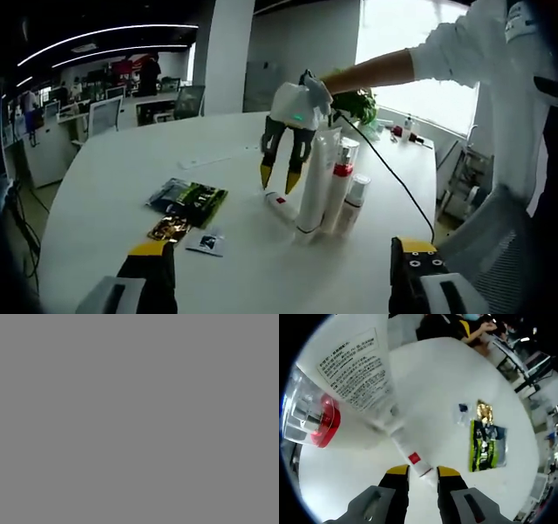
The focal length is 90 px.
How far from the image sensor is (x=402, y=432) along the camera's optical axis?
0.170 m

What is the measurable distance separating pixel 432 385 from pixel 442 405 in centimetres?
5.7

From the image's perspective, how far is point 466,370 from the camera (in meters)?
0.248

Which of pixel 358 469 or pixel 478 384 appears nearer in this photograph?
pixel 358 469

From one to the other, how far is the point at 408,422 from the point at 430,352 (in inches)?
10.46

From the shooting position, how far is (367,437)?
0.159m

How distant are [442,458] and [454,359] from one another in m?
0.313

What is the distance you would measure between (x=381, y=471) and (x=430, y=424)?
0.436 ft

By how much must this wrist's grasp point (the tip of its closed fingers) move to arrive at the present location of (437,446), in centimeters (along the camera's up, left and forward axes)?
(1.2, -1.5, 4.5)

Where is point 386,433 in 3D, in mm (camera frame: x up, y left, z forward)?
(-19, 70, 165)

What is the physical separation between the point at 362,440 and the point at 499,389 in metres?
0.467

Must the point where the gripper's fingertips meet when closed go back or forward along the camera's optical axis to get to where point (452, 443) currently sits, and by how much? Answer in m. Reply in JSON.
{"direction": "forward", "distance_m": 0.050}

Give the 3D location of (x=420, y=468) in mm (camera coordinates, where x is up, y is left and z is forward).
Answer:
(-69, 5, 133)

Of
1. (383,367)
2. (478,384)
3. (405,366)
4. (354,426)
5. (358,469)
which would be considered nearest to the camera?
(383,367)

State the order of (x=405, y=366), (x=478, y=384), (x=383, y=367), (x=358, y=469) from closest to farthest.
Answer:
1. (x=383, y=367)
2. (x=358, y=469)
3. (x=405, y=366)
4. (x=478, y=384)

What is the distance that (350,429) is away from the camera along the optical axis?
0.157 m

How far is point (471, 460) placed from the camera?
171 mm

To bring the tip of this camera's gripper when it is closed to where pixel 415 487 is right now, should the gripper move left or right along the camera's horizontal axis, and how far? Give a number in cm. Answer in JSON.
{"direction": "left", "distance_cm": 2.7}

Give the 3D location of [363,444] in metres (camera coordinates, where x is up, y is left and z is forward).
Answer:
(-0.041, 0.120, 0.154)

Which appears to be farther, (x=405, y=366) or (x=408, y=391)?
(x=405, y=366)

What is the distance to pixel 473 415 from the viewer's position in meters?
0.201

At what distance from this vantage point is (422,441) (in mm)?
171

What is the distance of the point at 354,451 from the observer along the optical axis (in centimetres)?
14.7

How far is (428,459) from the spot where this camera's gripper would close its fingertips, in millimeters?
38

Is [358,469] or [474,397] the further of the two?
[474,397]

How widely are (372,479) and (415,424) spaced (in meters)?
0.144

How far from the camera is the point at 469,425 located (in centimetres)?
19.3
